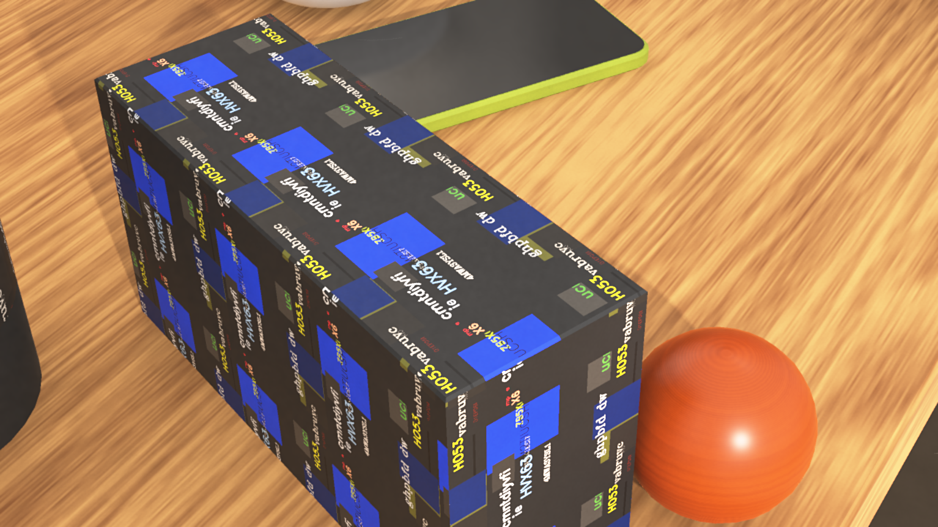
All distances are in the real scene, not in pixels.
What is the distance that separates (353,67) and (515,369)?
0.296 m

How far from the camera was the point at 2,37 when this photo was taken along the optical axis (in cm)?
66.2

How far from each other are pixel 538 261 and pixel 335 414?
0.072 m

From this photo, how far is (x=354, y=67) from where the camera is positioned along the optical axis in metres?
0.622

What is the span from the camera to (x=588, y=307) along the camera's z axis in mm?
366

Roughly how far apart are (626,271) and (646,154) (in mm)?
74

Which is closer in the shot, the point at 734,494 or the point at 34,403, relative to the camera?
the point at 734,494

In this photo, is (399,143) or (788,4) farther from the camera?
(788,4)

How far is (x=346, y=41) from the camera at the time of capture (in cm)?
63.8

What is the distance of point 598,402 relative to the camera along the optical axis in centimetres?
38.4

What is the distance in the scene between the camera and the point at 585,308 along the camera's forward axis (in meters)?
0.366

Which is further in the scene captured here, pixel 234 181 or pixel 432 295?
pixel 234 181

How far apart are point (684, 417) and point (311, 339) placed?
4.09 inches

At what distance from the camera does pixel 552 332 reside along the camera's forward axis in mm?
359

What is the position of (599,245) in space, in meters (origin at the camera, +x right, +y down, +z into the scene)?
(0.048, -0.007, 0.539)

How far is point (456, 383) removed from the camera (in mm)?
346

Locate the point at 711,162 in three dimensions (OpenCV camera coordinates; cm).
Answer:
(9.5, -4.0, 57.9)

